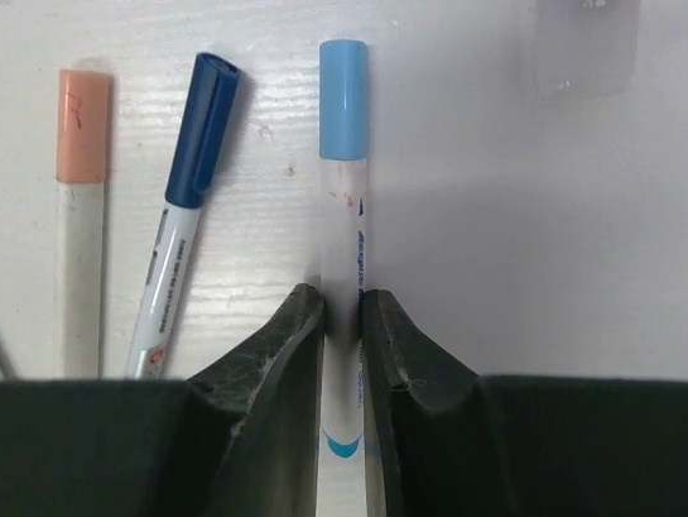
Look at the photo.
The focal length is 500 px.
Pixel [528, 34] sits 5.1 inches from the camera.
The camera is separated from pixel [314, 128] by 5.5 inches.
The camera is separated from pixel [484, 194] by 5.6 inches.
